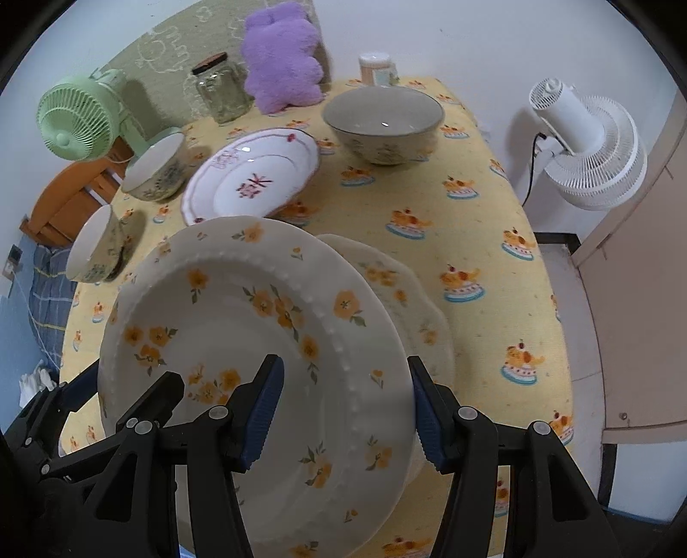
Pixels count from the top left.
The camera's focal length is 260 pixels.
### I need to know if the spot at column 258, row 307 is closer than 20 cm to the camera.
Yes.

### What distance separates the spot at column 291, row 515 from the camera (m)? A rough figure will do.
0.09 m.

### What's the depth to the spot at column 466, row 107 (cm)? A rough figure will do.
44 cm.

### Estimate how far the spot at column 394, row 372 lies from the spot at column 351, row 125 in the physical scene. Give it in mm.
284 mm.

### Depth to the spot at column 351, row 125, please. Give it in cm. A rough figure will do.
27 cm.

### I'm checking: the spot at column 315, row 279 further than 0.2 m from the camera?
No.

